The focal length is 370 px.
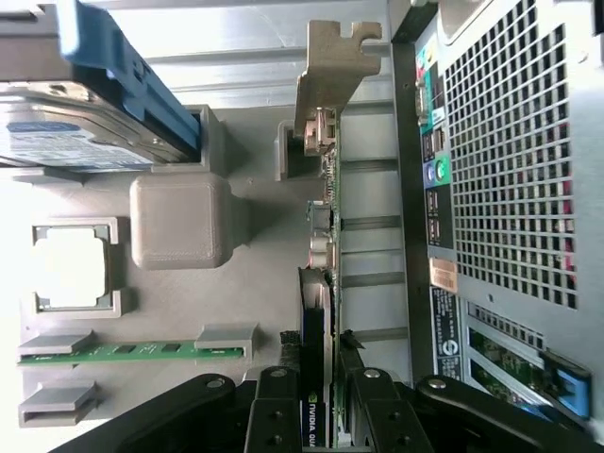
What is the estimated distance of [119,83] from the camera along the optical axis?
0.379ft

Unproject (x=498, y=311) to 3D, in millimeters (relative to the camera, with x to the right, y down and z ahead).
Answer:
(90, 37, 168)

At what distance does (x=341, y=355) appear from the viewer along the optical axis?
13.0cm

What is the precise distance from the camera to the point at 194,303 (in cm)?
25.4

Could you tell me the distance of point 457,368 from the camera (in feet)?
0.81

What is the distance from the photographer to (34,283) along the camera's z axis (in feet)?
0.78

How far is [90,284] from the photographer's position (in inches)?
9.28

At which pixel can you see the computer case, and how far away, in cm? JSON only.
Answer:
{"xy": [510, 170], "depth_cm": 15.3}

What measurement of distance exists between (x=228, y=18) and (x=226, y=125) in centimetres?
7.6

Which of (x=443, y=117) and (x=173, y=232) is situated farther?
(x=443, y=117)

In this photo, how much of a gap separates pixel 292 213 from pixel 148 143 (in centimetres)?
11.1

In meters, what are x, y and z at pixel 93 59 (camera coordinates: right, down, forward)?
(-0.055, -0.046, 0.098)

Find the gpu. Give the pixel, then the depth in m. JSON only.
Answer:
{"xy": [321, 302], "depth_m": 0.140}

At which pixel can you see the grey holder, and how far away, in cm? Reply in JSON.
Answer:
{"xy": [229, 336], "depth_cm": 24.1}

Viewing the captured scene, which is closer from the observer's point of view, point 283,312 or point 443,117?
point 443,117

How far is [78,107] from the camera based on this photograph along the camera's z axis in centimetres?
11.6

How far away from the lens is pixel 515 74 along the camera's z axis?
0.14 m

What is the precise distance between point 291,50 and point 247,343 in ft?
0.66

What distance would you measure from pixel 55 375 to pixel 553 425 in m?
0.29

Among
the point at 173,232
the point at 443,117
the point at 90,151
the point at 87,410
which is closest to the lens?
the point at 173,232
